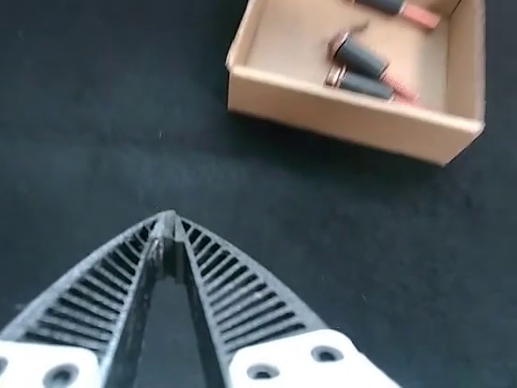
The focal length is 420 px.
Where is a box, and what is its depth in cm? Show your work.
Location: (339, 117)
Edge pixels: (246, 7), (484, 68)
Size in pixels = √((484 − 246)² + (68 − 7)²) = 246 px
True size ≈ 16.0 cm
Distance from the camera = focal length × true size ÷ size in pixels = 420 × 16.0 ÷ 246 = 27.3 cm
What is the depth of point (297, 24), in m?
0.333
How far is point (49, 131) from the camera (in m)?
0.276
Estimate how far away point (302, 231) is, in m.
0.247
